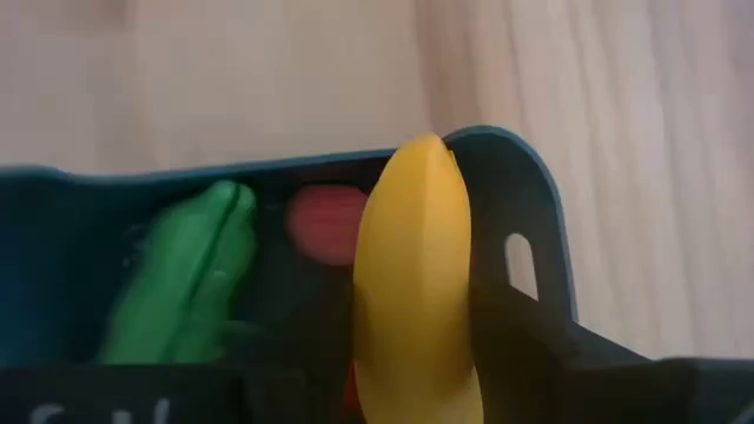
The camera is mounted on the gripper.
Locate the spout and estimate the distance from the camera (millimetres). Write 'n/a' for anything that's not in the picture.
n/a
Give a pixel on the yellow banana, and its distance along the optical axis in millimetres. Write 'n/a' for anything that's not in the picture.
411,283, 89mm
Locate the tupperware and estimate the distance from the camera (millimetres). Write 'n/a' for anything that's not in the picture.
517,187, 127mm
